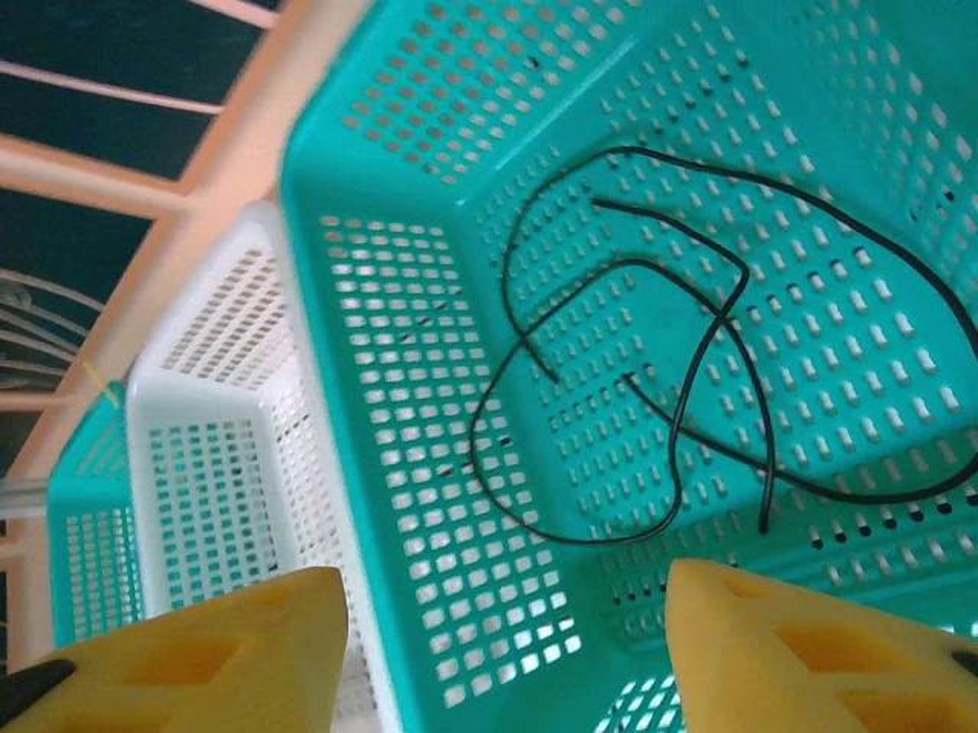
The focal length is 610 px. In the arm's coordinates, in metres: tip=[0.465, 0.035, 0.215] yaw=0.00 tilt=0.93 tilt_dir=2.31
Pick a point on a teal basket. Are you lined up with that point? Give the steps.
Teal basket: at (453, 106)
Going straight down, the gripper lands at: (831, 517)
Gap right in the image ≈ -0.147 m
Gap up in the image ≈ 0.214 m
Image right, in the arm's axes = (cos(yaw), sin(yaw)) = (cos(0.00), sin(0.00)) = (1.000, 0.000)
Image up, in the arm's axes = (-sin(yaw), cos(yaw)) = (0.000, 1.000)
Move = gap right × image right + gap up × image up = -0.147 × (1.000, 0.000) + 0.214 × (0.000, 1.000) = (-0.147, 0.214) m
Goal = tip + move = (0.465, 0.035) + (-0.147, 0.214) = (0.318, 0.249) m
Distance to move = √((-0.147)² + 0.214²) = 0.260 m
Lined up (within 0.02 m)? 0.260 ≥ 0.02, so no
